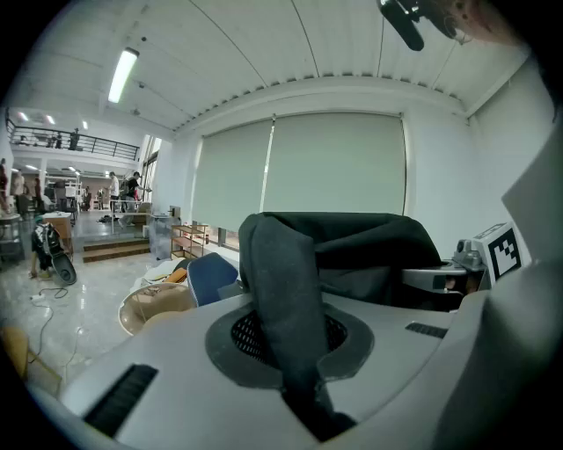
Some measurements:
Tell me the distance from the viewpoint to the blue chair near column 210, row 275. approximately 2.5 feet
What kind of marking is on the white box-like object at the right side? It has a black square marker with a blocky white pattern inside it.
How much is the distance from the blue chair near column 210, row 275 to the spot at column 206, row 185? approximately 7.0 feet
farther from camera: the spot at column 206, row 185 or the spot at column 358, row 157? the spot at column 206, row 185
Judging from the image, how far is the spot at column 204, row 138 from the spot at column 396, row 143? approximately 11.3 feet
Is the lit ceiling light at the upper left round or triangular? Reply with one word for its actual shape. Rectangular
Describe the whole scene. A wide-angle view shows a large, bright indoor space with white walls, a pale ceiling and large covered windows. A light grey surface with a dark fabric-like object on it fills the foreground, with chairs and cluttered items beyond it. To the left, the room opens onto a glossy floor, wooden steps, people in the distance and an upper level with a railing.
